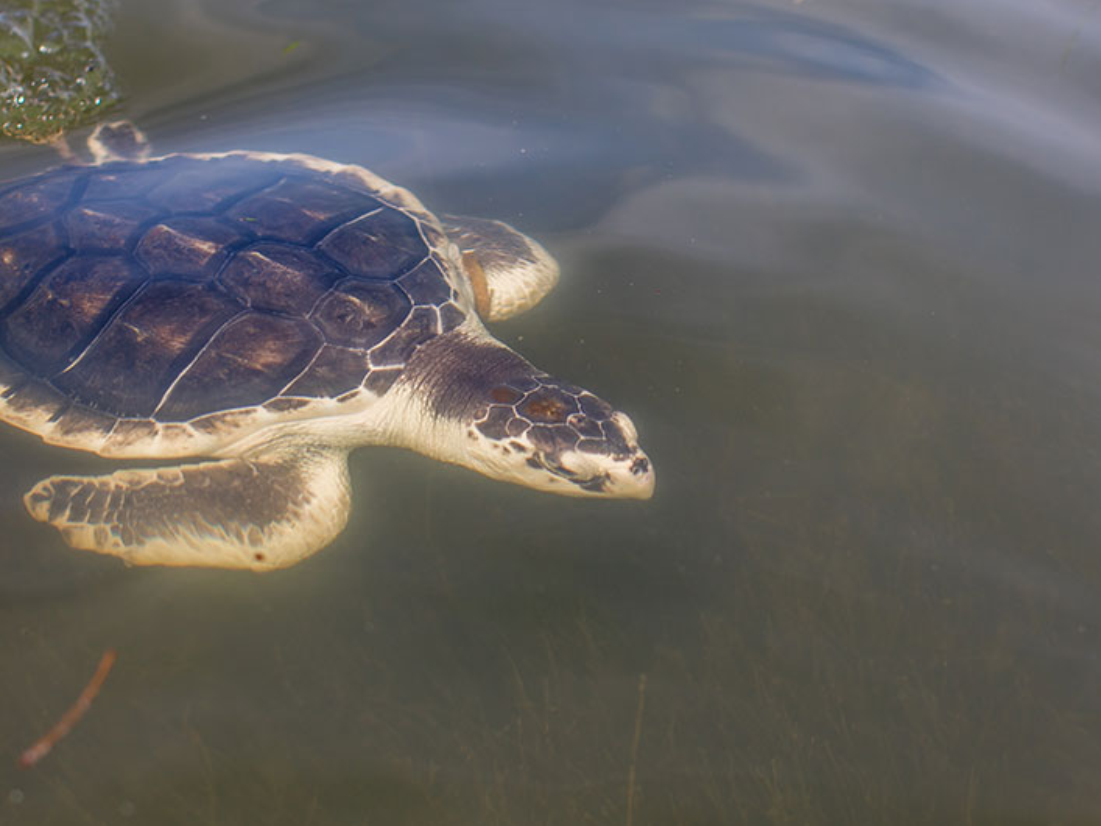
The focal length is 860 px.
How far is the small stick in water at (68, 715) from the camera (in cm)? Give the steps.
Edge pixels: (117, 657), (25, 768)
Physical span ≈ 38.3 cm
Apparent span = √((117 - 25)² + (768 - 657)²) = 144 px
Depth = focal length × physical span / apparent span = 860 × 38.3 / 144 = 228.7 cm
